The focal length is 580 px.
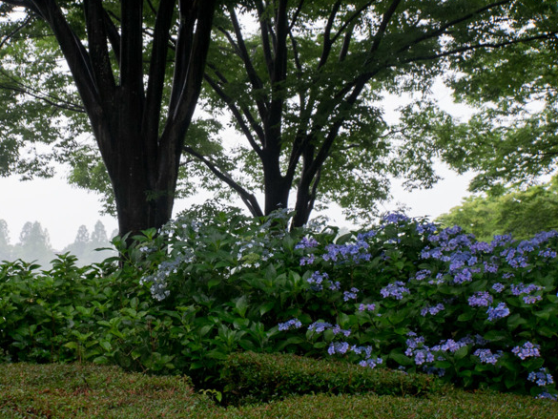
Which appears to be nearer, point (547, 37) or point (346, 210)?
point (547, 37)

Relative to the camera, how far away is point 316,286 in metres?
4.05

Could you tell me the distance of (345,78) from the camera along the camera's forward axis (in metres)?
9.73

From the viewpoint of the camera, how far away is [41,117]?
13385 mm

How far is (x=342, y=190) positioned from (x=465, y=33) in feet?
21.4

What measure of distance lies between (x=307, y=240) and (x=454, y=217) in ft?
58.7

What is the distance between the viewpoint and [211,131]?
14.7 metres

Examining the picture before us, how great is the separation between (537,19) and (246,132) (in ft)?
19.4

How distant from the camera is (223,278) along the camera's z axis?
4.40 metres

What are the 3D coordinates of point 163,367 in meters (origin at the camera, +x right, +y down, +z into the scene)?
(-0.72, 0.99, 3.54)

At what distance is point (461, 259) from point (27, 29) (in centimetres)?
926

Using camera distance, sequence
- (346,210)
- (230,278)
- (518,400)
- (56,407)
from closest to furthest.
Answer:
(56,407) < (518,400) < (230,278) < (346,210)

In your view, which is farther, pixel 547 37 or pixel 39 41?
pixel 39 41

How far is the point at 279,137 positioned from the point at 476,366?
8861 mm

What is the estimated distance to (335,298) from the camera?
403 centimetres

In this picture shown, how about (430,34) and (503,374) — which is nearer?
(503,374)

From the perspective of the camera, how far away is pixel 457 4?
10.8 metres

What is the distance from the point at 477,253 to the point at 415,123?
10480mm

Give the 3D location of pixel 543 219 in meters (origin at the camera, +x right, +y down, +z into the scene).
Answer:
(6.19, 0.24, 14.54)

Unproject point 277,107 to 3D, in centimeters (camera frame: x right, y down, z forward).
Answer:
(-7, -209, 1199)

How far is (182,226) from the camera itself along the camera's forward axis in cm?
513

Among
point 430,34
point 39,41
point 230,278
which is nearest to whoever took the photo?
point 230,278

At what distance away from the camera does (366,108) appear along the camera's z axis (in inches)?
396
